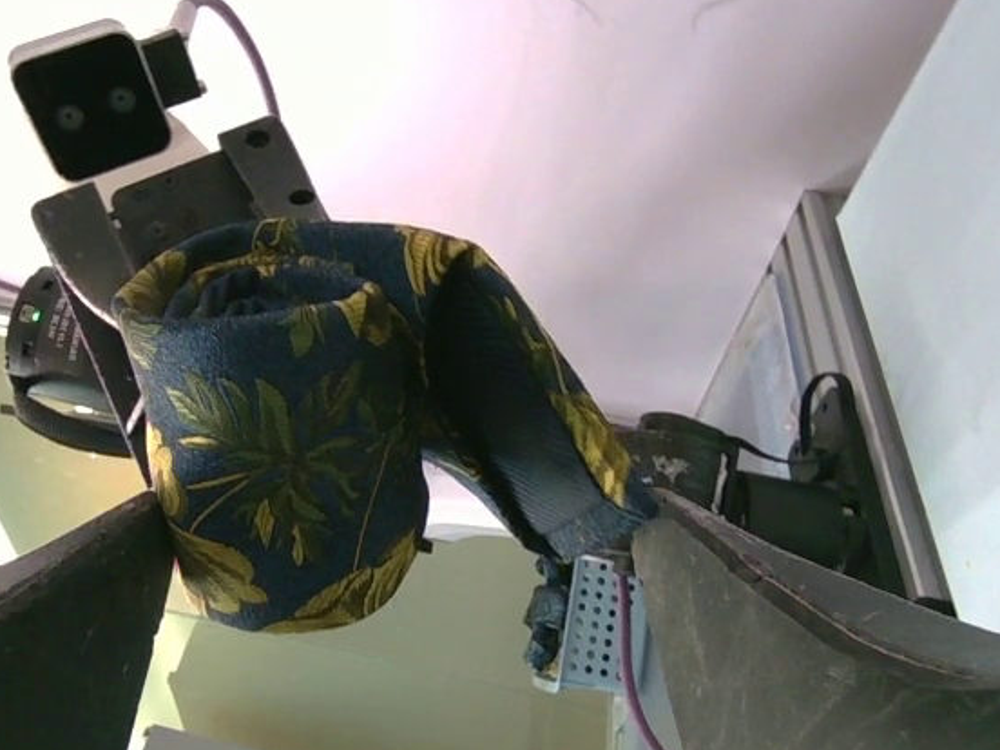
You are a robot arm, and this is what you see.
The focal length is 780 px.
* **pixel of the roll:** column 283, row 428
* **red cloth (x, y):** Not in frame
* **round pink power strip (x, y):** Round pink power strip not visible
